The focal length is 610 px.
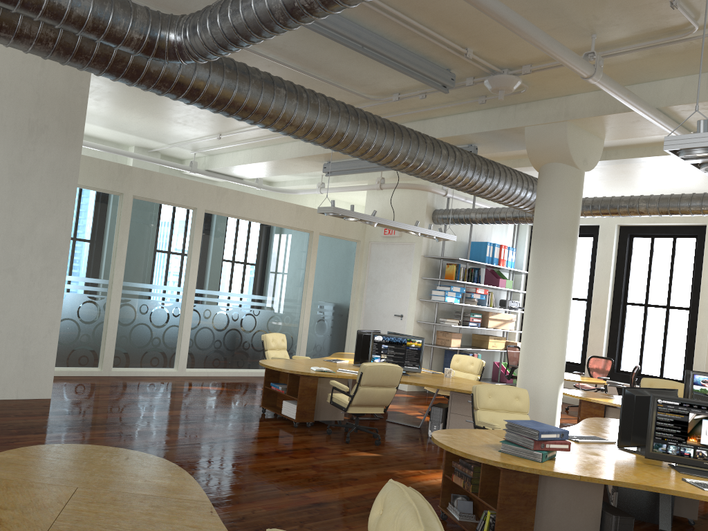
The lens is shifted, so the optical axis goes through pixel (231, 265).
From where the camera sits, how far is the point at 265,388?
866 centimetres

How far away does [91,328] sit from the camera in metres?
10.0

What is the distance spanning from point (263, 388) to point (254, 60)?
439cm

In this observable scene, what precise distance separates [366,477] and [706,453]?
2.78m

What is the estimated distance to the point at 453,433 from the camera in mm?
5127

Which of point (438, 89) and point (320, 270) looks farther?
point (320, 270)

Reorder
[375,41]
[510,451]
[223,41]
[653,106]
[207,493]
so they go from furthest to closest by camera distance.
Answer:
[653,106]
[375,41]
[207,493]
[510,451]
[223,41]

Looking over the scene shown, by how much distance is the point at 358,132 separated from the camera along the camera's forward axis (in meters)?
6.47

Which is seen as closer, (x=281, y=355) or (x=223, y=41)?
(x=223, y=41)

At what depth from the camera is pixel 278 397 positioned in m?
8.73

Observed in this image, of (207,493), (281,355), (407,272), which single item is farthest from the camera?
(407,272)

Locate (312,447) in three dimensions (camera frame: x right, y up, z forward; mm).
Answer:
(934, -2091, 7039)

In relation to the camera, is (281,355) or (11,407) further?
(281,355)

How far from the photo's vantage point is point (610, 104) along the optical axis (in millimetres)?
6880

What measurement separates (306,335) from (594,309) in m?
6.29

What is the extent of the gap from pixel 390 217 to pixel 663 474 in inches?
358

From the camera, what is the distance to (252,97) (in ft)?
18.5

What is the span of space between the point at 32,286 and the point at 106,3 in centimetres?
444

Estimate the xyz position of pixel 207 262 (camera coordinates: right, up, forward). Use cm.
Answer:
(-44, 6, 1131)

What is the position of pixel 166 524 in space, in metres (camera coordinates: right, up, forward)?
(-0.27, -1.08, 2.57)

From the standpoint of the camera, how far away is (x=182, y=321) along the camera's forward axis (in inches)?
433

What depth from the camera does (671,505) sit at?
5668 millimetres

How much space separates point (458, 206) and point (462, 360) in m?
4.26
